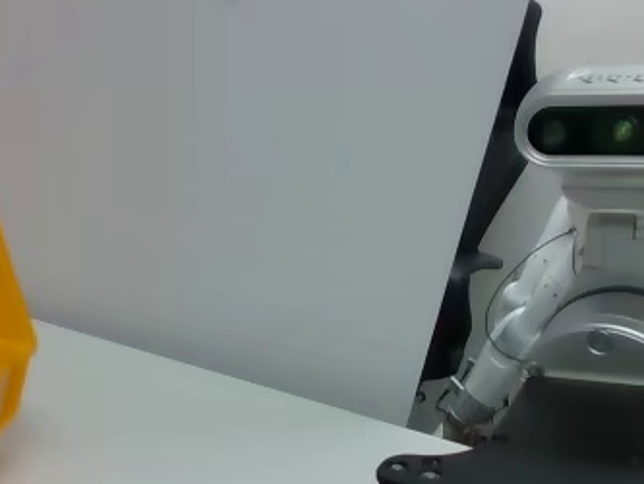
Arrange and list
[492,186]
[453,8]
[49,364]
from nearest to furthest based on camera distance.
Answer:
[49,364] < [453,8] < [492,186]

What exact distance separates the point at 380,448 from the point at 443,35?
0.28 metres

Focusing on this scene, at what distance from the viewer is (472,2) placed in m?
0.82

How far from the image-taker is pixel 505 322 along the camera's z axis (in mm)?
2049

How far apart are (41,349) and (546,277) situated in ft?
4.58

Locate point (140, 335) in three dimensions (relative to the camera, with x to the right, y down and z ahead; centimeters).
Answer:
(-13.3, 6.8, 85.1)

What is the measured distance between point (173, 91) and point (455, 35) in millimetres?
197

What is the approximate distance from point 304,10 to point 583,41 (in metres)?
1.99

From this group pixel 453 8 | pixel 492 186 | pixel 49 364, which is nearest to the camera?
pixel 49 364

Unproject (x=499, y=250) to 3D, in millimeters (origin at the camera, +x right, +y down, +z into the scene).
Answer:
(414, 22, 2820)

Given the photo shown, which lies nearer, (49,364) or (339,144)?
(49,364)

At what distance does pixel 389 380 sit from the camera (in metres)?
0.85

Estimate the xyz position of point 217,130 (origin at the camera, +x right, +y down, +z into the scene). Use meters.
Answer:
(-0.074, -0.079, 0.833)

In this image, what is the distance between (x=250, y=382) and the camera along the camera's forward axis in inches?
31.77

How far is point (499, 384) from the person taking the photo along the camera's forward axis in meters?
2.04

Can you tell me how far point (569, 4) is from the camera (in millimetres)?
2700

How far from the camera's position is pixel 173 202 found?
839 millimetres

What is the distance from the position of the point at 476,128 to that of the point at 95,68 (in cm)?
26.8

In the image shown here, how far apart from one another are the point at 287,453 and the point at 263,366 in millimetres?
174

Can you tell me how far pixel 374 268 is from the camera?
840 mm

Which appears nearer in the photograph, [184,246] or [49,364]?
[49,364]

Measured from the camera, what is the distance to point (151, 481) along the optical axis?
58.4cm
